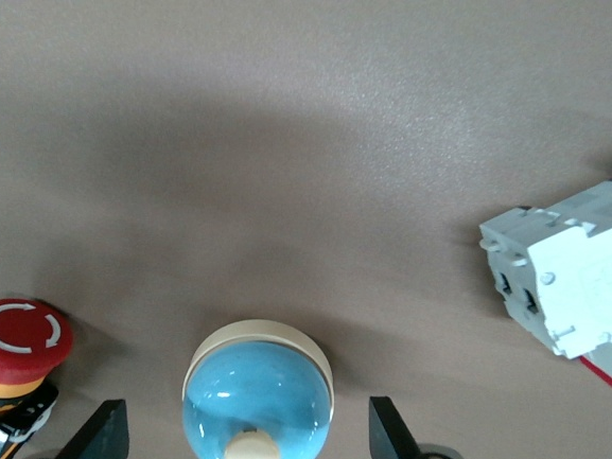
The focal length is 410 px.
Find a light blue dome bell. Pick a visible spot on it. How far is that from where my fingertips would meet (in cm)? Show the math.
Where the fingertips would meet: at (247, 405), depth: about 16.4 cm
Light blue dome bell: at (257, 387), depth: about 14.5 cm
Forward = object depth - fingertip depth = 14.5 - 16.4 = -1.9 cm
Right of the fingertips: about 0.5 cm
Down from the fingertips: about -1.3 cm
Straight-line distance = sqrt(forward^2 + right^2 + down^2) = sqrt((-1.9)^2 + 0.5^2 + (-1.3)^2) = 2.4 cm
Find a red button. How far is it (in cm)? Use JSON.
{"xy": [14, 339], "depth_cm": 15.0}
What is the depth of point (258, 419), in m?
0.143
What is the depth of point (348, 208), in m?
0.156
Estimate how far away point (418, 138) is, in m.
0.148
